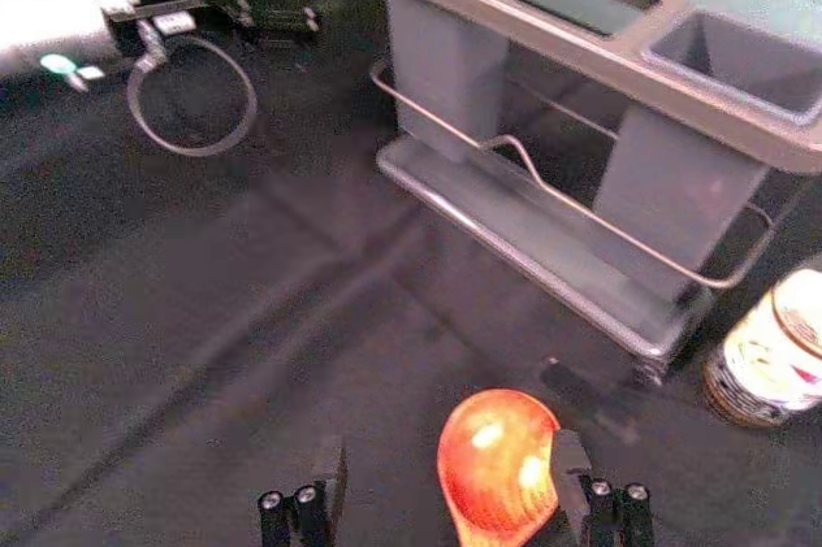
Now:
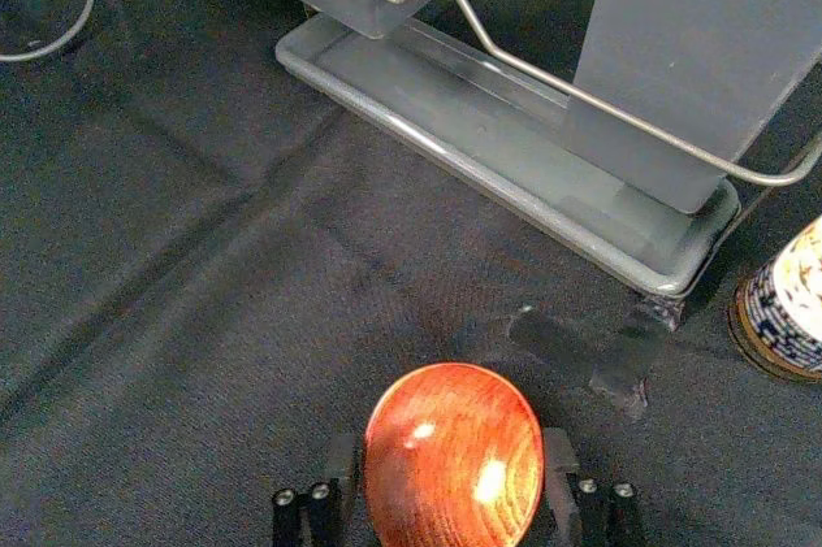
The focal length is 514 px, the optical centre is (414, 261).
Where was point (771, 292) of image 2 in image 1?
[723, 358]
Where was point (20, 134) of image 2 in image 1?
[182, 201]
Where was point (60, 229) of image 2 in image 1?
[211, 274]
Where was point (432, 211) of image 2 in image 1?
[486, 284]
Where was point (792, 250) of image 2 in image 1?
[736, 329]
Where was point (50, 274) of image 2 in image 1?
[203, 306]
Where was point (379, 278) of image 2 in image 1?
[445, 330]
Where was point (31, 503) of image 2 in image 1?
[192, 467]
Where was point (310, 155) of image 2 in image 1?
[397, 236]
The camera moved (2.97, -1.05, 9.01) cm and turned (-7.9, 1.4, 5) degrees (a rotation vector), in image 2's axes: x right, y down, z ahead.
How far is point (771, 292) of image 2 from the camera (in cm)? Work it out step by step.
In image 1: (723, 358)
Lens distortion: small
With the camera's turn undone = (723, 358) rotated by (7.9, -1.4, -5) degrees = (706, 259)
Shift in x = 706 - 771 = -65 px
Pixels from centre = 706 - 414 = 292 px
Depth = (focal length * move right - pixels from centre * move ahead) / shift = (514 * 2.97 - 292 * 9.01) / (-65) = (1526.58 - 2630.92) / (-65) = -1104.34 / (-65) = 17.0 cm
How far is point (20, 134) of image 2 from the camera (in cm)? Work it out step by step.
In image 1: (182, 201)
Lens distortion: small
With the camera's turn undone = (182, 201) rotated by (7.9, -1.4, -5) degrees = (153, 148)
Shift in x = 153 - 20 = 133 px
Pixels from centre = 153 - 414 = -261 px
Depth = (focal length * move right - pixels from centre * move ahead) / shift = (514 * 2.97 - (-261) * 9.01) / 133 = (1526.58 - (-2351.61)) / 133 = 3878.19 / 133 = 29.2 cm
